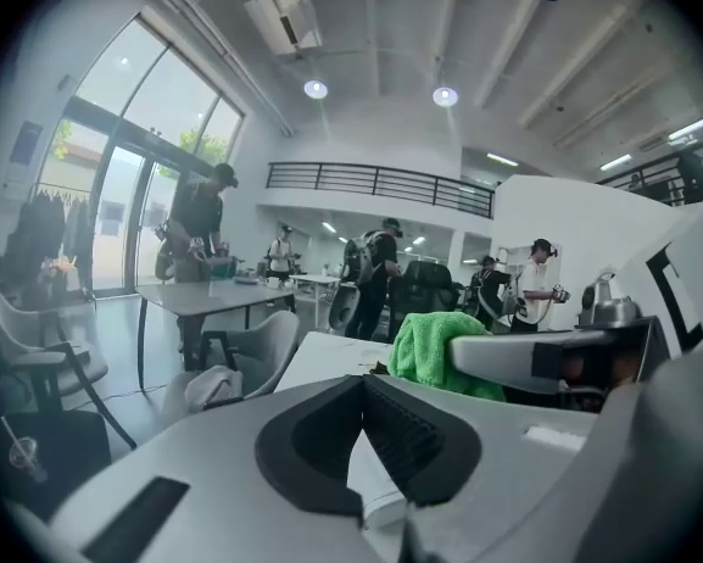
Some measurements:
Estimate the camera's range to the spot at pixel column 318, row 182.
Approximately 4372 millimeters.
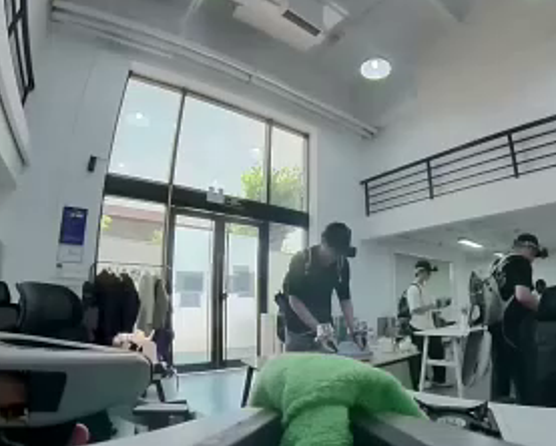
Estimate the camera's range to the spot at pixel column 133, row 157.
Approximately 4225 millimeters.
